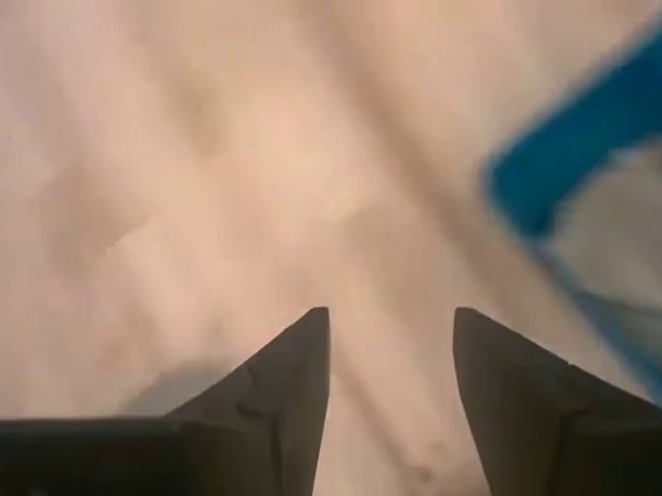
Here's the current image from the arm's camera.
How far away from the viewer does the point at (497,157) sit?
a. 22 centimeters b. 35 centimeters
b. 35 centimeters
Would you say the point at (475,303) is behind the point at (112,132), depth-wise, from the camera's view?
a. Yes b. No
b. No
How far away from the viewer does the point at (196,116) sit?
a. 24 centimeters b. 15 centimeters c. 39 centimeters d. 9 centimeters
c. 39 centimeters
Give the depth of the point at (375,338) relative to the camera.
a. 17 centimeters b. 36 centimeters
b. 36 centimeters
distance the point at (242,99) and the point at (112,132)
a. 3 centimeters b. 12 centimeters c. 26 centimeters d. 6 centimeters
b. 12 centimeters
